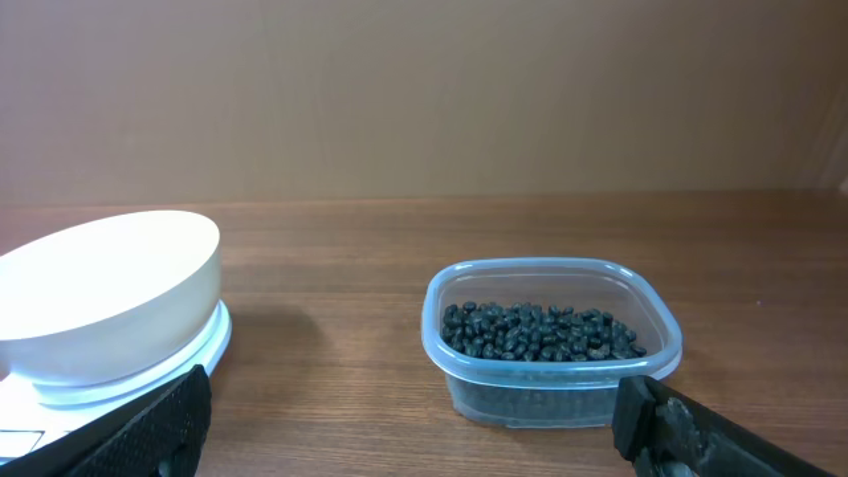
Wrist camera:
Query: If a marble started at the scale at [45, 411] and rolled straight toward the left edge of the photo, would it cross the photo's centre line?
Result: no
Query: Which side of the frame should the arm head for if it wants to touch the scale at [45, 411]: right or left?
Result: left
